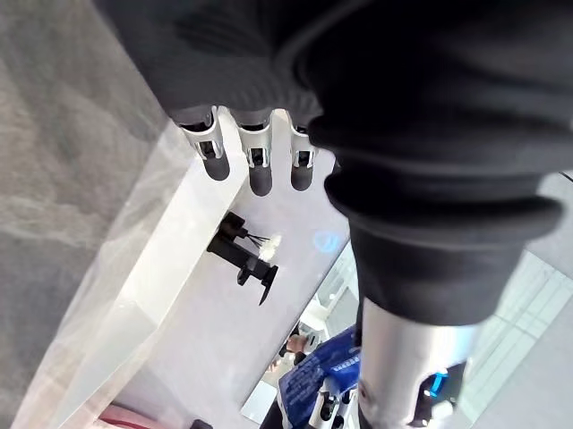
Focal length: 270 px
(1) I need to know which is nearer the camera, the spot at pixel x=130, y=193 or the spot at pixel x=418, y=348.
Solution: the spot at pixel x=418, y=348
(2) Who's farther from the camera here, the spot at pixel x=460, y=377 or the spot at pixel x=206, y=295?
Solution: the spot at pixel x=206, y=295
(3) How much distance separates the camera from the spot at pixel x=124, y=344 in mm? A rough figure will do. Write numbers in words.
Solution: four hundred ninety-three millimetres
